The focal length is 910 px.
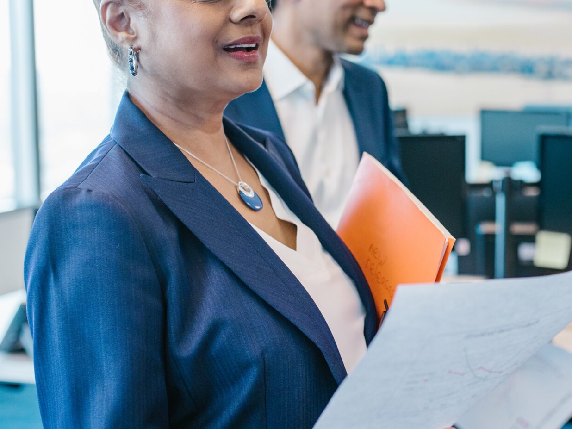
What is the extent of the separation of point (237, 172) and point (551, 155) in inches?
68.7

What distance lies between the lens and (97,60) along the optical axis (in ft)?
4.31

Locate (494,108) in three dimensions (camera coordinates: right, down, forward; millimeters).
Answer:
(1375, -701, 5918)

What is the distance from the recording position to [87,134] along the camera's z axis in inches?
238

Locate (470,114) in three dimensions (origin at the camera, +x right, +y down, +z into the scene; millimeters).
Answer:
(1511, -819, 7347)

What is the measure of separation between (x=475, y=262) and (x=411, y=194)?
9.19 ft

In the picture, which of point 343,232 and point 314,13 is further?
point 314,13

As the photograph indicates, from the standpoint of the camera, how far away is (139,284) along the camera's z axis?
87 centimetres

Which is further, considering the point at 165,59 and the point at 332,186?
the point at 332,186

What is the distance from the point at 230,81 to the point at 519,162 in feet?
14.1

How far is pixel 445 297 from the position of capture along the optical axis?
2.41 ft

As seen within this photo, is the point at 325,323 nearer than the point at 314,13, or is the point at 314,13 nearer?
the point at 325,323

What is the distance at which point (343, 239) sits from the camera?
123 centimetres

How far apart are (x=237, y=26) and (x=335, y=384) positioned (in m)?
0.40

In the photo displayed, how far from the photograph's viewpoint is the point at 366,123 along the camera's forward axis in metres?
2.02

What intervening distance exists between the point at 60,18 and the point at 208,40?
188 inches

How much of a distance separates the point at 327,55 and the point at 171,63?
1.06 m

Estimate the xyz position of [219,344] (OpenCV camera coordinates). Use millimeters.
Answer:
(-65, 128, 912)

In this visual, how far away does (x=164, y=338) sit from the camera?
2.98ft

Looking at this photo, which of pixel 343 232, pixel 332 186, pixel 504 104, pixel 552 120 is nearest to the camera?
pixel 343 232

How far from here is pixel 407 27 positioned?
7.37 metres

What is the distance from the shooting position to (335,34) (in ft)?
6.48

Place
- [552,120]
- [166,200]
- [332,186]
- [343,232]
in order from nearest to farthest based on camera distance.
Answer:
[166,200], [343,232], [332,186], [552,120]
